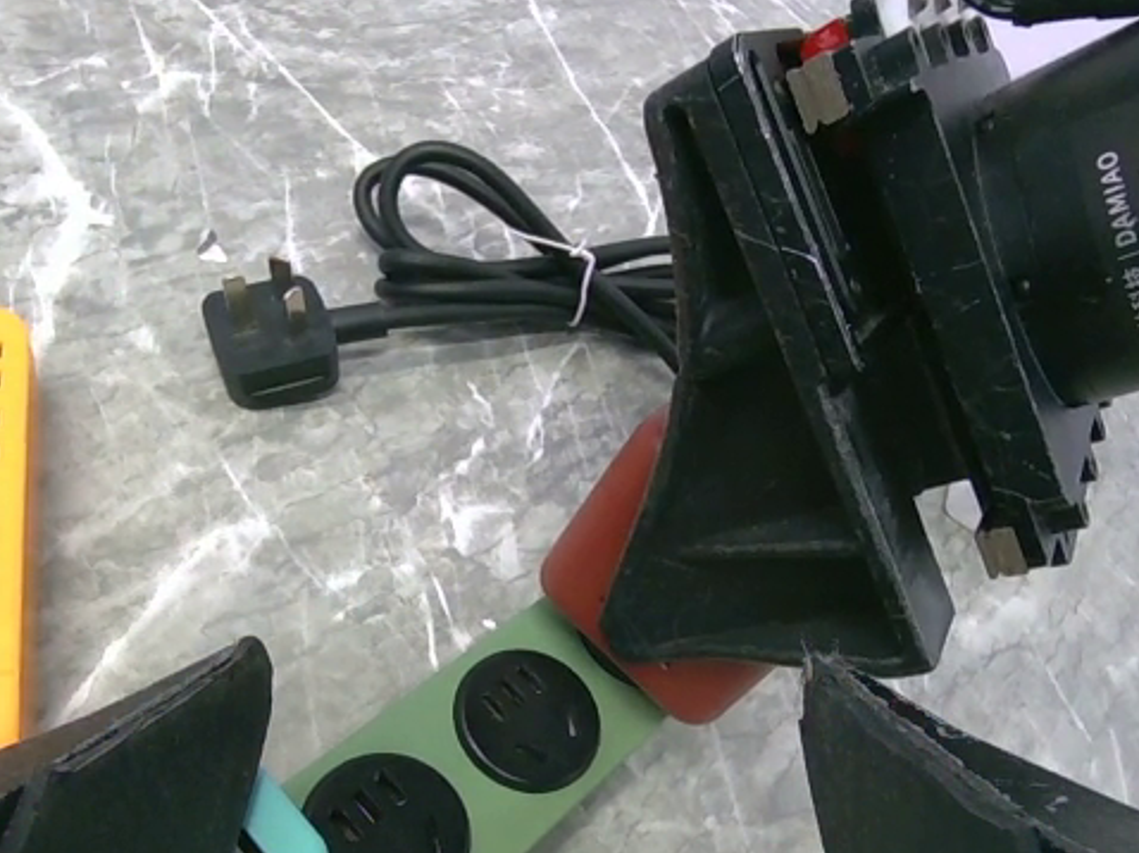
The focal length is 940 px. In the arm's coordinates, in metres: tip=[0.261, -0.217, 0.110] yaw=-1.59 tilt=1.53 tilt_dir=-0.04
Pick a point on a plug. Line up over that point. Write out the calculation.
Plug: pixel (272, 337)
Going straight down, the gripper lands at: (428, 825)
Gap right in the image: about -0.060 m
Gap up in the image: about 0.141 m
Image right, in the arm's axes = (cos(yaw), sin(yaw)) = (cos(-1.59), sin(-1.59)) = (-0.019, -1.000)
Image up, in the arm's axes = (-sin(yaw), cos(yaw)) = (1.000, -0.019)
Move = gap right * image right + gap up * image up = -0.060 * (-0.019, -1.000) + 0.141 * (1.000, -0.019) = (0.142, 0.057) m
New position = tip + move = (0.261, -0.217) + (0.142, 0.057) = (0.403, -0.160) m
Distance to move = sqrt(0.142^2 + 0.057^2) = 0.153 m
Already lined up (within 0.02 m)? 0.153 >= 0.02, so no
